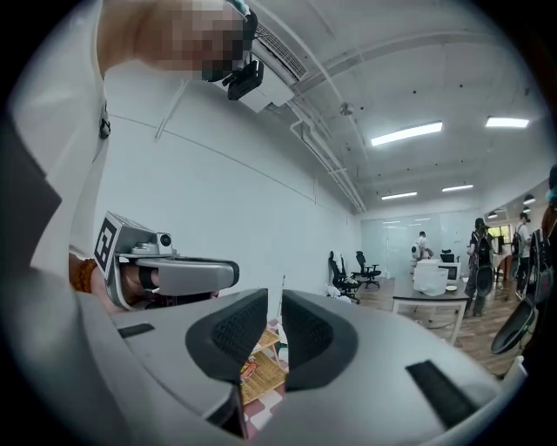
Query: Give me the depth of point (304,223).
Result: Its depth is about 211.8 centimeters.
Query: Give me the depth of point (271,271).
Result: Its depth is about 154.4 centimeters.
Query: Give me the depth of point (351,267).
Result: Its depth is about 373.5 centimeters.
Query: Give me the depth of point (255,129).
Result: Its depth is about 155.8 centimeters.
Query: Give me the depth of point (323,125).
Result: Its depth is about 190.8 centimeters.
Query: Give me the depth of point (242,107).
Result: Its depth is about 141.4 centimeters.
